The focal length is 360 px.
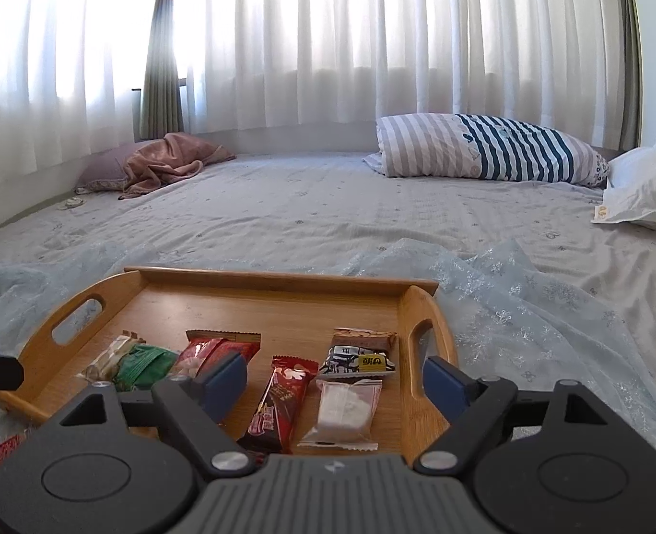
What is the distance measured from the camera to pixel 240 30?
4.664 feet

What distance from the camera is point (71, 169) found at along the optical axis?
113.9 centimetres

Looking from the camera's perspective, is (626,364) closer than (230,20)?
Yes

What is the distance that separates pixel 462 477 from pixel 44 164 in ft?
4.713

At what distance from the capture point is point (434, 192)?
2.897 feet

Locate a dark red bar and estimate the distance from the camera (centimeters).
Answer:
(282,393), 22.7 centimeters

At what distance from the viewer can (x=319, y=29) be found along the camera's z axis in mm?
1394

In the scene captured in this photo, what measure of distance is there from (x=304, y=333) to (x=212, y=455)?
10.22 inches

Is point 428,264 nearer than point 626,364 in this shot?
No

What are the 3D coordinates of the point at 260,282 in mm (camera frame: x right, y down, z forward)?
(-74, 16, 387)

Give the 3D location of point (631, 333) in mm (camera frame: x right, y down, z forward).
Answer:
(330, 72, 280)

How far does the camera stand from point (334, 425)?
7.86 inches

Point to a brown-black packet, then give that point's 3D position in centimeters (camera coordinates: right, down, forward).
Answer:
(362, 355), at (2.5, 6.5, 25.8)

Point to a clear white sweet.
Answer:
(345, 409)

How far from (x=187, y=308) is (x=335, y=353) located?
0.183 metres

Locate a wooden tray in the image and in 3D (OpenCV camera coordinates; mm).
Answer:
(263,302), at (-67, 36, 367)

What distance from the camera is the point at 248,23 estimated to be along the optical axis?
1.416 metres

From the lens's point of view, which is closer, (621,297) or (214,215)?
(621,297)

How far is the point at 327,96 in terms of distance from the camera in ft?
5.000

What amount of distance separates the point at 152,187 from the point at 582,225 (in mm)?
1211

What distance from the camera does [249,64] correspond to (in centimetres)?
150.9
